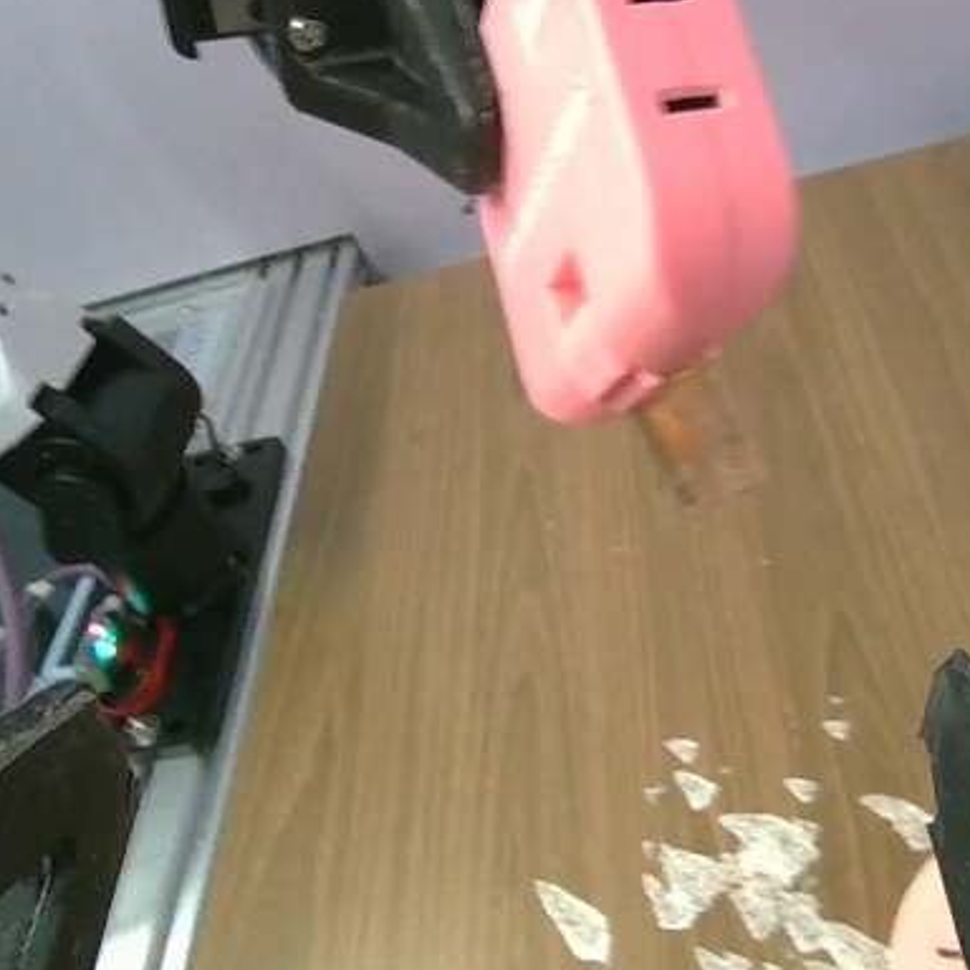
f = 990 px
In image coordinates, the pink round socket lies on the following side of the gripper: right.
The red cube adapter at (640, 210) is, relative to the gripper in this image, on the right.
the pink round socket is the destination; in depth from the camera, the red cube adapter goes farther
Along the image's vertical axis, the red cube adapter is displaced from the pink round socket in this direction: up.
